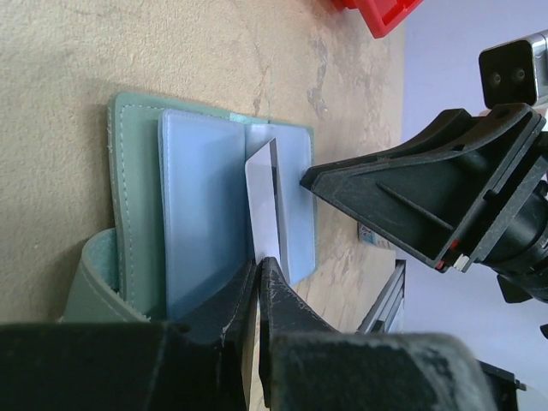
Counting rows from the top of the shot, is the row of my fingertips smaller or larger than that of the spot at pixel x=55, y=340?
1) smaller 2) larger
1
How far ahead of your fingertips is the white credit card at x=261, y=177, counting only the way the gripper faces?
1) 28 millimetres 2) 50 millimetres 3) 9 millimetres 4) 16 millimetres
1
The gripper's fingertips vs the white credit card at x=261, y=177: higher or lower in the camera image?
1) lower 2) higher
1
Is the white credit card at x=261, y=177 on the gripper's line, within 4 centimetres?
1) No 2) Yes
2
